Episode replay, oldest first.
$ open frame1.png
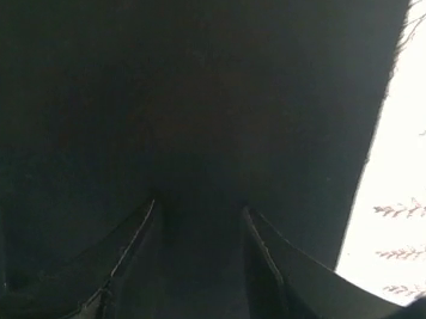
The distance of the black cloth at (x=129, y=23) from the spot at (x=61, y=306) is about 8.1cm.
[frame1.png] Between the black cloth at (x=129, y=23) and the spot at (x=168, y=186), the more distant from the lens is the spot at (x=168, y=186).
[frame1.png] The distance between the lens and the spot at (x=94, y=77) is 13.2cm.
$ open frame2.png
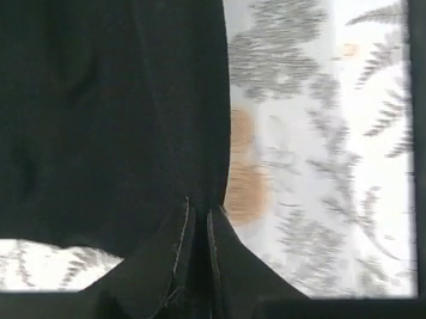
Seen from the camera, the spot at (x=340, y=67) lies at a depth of 30.1cm.
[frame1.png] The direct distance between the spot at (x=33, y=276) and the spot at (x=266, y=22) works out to 11.5cm.
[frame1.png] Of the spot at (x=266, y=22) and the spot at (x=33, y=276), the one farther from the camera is the spot at (x=33, y=276).
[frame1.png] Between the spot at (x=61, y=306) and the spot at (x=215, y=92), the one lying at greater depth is the spot at (x=215, y=92).
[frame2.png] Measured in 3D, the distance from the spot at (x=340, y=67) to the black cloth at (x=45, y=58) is 18.6cm.
